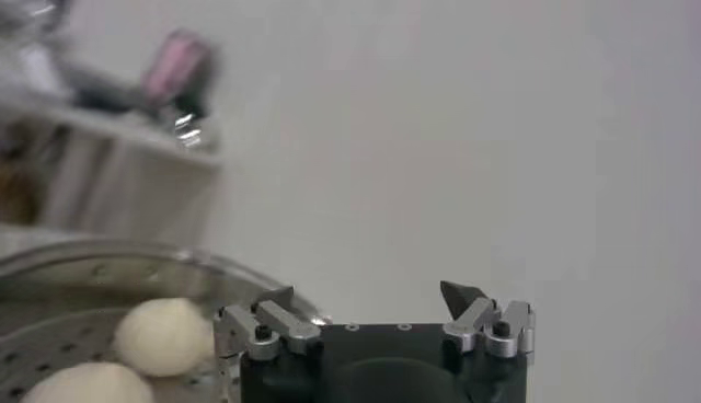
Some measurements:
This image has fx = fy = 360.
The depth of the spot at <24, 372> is 255 millimetres.
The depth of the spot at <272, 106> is 855 millimetres.
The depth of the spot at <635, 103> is 441 millimetres.
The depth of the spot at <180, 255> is 365 millimetres.
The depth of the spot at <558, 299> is 444 millimetres.
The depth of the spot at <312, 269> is 684 millimetres.
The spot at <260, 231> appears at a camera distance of 794 millimetres.
